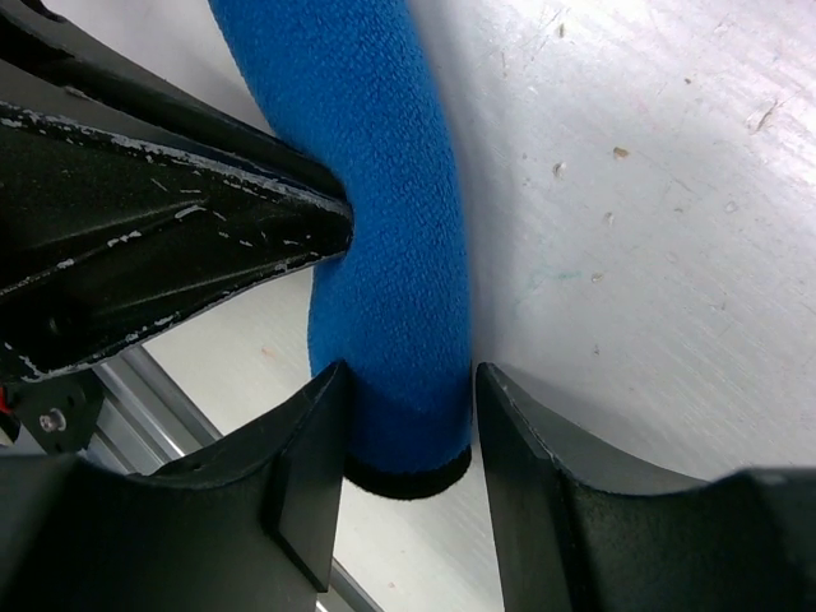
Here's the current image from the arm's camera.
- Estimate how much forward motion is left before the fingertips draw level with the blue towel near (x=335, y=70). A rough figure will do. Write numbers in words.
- Three centimetres
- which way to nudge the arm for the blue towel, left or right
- Left
